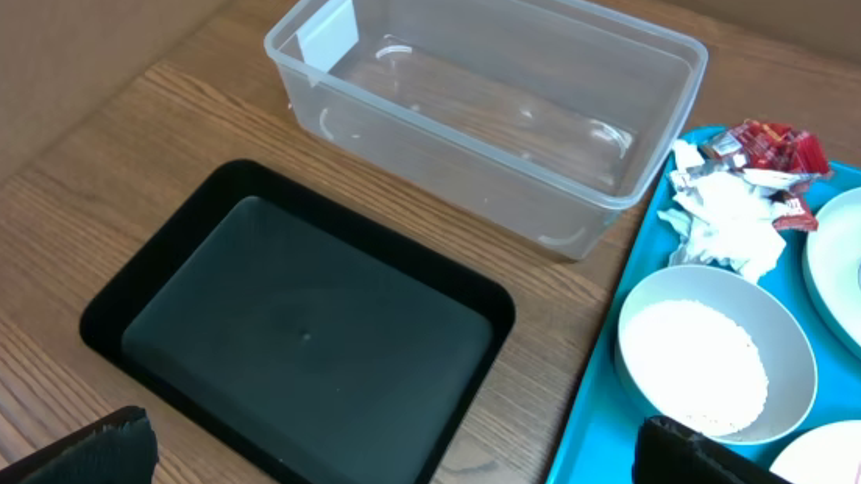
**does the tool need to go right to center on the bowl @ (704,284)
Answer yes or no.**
yes

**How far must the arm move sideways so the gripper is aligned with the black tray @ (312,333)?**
6 centimetres to the left

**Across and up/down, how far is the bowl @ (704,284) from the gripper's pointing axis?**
22 centimetres to the right, then 10 centimetres down

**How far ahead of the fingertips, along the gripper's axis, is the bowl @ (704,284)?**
24 centimetres

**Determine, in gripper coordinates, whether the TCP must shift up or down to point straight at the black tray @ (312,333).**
down

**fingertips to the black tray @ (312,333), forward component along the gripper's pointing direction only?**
25 centimetres

